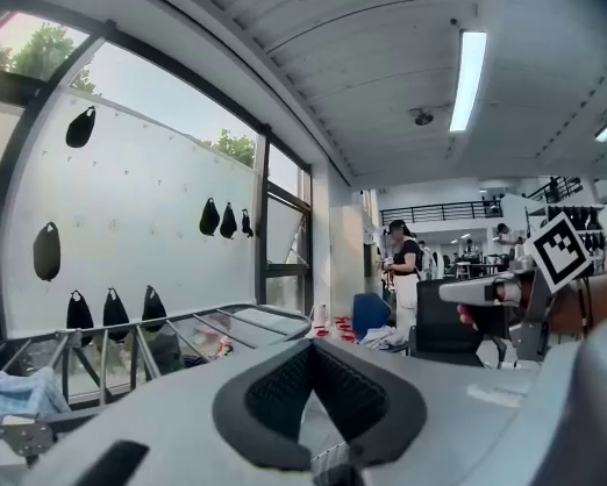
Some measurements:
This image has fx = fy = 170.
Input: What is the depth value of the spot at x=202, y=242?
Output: It's roughly 3.7 ft from the lens.
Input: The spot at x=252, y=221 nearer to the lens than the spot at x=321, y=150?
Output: Yep.
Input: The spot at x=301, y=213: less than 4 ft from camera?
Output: Nope.
